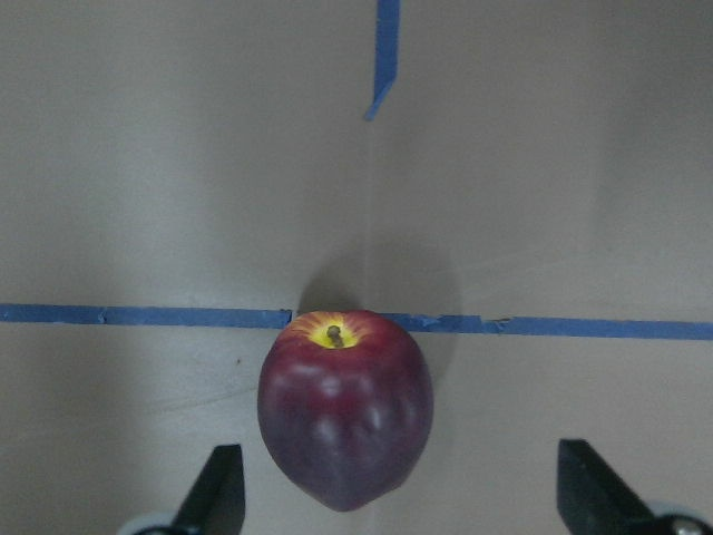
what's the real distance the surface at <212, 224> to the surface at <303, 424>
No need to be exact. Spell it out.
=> One hundred four millimetres
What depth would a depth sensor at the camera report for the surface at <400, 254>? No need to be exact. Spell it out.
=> Two hundred fifty-three millimetres
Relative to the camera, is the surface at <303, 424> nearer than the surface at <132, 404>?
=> Yes
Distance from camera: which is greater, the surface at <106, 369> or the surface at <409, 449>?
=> The surface at <106, 369>
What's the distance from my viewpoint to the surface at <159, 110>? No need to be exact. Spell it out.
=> Two hundred thirty-three millimetres
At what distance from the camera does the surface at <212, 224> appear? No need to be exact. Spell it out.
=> Two hundred forty-eight millimetres
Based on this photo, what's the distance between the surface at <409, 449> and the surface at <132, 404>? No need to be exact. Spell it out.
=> One hundred fifty-five millimetres
